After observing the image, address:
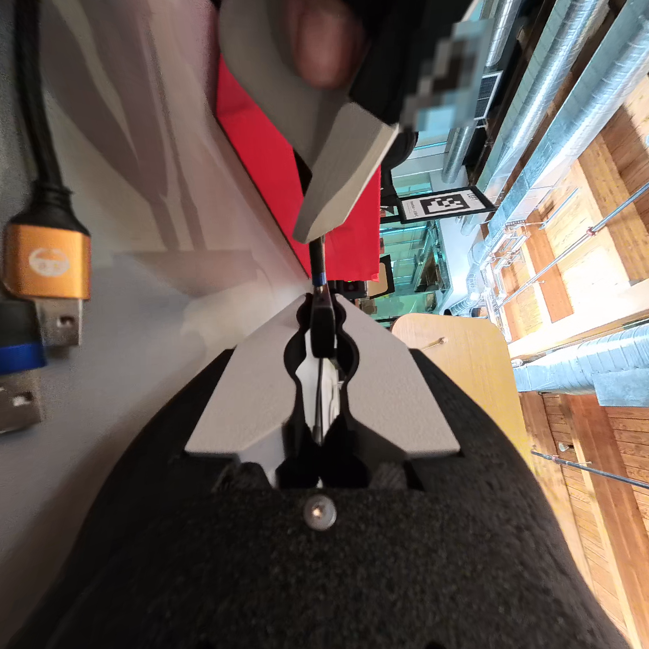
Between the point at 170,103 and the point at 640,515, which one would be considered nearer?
the point at 170,103

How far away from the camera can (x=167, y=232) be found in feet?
0.397

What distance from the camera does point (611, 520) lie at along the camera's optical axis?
3.016 m

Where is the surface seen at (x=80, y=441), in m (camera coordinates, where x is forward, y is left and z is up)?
(0.078, 0.070, -0.034)

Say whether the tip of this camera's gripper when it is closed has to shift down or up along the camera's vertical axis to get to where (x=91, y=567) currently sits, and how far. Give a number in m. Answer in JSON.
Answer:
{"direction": "down", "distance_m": 0.057}

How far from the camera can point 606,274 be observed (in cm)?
310.6

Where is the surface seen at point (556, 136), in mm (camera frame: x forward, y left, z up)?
(2831, -2409, 1952)

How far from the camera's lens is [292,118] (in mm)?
83

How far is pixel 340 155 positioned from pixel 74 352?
0.317 ft

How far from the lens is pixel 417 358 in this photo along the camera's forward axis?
0.090 meters

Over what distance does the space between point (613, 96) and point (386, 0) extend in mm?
3753

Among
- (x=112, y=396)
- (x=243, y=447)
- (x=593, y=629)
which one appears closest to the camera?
(x=593, y=629)

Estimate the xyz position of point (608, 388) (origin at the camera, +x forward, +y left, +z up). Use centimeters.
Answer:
(219.0, -228.2, -51.5)

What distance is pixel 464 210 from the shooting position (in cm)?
95.0

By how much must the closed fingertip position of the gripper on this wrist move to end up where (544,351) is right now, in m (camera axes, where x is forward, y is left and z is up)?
(3.545, -2.986, -0.380)

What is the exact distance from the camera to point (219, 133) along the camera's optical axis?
0.584ft

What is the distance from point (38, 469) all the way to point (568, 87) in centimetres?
495.9

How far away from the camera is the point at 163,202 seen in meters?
0.121

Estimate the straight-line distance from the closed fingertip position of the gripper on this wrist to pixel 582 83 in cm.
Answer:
393.2

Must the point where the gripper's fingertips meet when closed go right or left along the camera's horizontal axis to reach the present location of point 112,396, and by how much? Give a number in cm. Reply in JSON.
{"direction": "left", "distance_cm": 6.8}

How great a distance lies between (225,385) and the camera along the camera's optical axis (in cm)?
8.1

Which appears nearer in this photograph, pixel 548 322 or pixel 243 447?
pixel 243 447

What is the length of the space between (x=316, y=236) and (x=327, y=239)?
7.77 inches

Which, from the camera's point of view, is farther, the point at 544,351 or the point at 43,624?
the point at 544,351

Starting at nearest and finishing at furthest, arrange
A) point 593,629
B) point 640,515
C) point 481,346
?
point 593,629
point 481,346
point 640,515

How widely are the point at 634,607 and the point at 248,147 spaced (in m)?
5.151

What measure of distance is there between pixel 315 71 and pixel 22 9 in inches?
3.16
